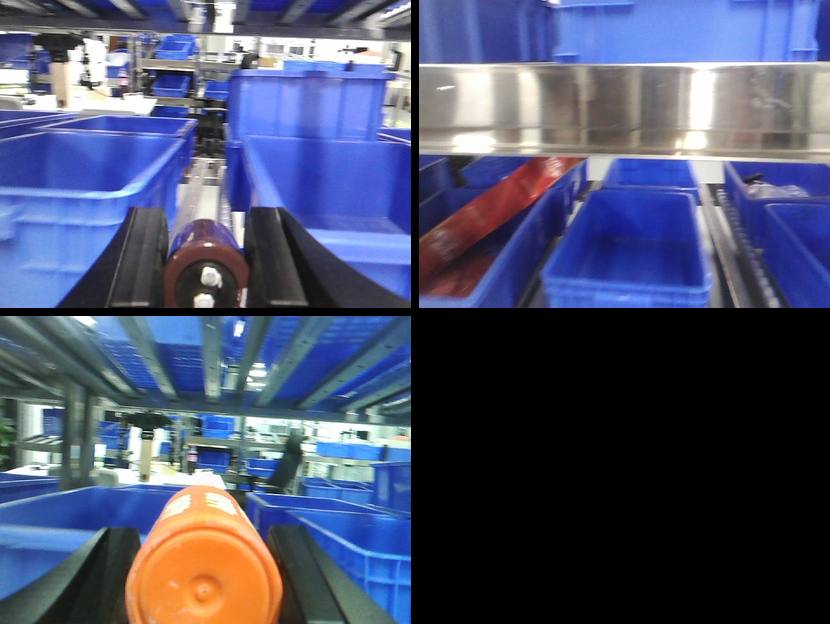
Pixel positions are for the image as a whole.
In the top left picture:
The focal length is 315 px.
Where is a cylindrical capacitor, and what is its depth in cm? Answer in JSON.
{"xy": [207, 260], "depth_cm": 9.9}
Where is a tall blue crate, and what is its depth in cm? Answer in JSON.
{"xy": [301, 103], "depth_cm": 70.2}
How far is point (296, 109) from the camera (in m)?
0.706
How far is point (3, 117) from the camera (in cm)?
109.0
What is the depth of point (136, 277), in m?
0.078
